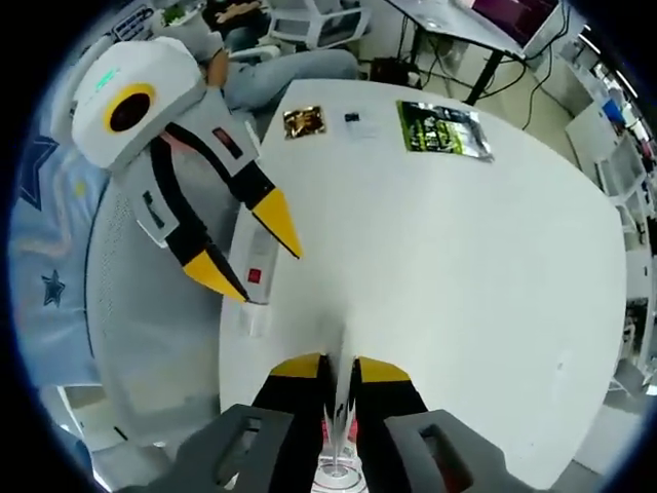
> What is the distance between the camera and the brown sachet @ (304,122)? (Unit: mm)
286 mm
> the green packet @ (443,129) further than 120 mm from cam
yes
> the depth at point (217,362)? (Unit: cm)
24.0 cm
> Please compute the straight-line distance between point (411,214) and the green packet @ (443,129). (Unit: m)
0.171 m
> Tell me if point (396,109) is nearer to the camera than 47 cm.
yes
